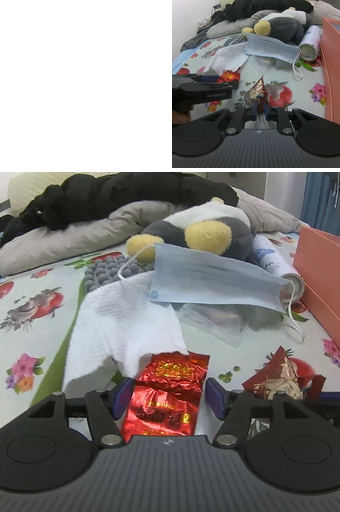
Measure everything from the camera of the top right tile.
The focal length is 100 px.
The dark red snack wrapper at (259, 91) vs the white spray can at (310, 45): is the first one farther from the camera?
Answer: no
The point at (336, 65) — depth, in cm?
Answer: approx. 11.6 centimeters
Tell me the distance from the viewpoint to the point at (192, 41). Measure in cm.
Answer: approx. 61.5 centimeters
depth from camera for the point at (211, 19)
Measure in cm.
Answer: approx. 136.2 centimeters
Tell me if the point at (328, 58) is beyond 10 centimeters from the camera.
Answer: yes
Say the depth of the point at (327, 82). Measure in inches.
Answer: approx. 6.3 inches
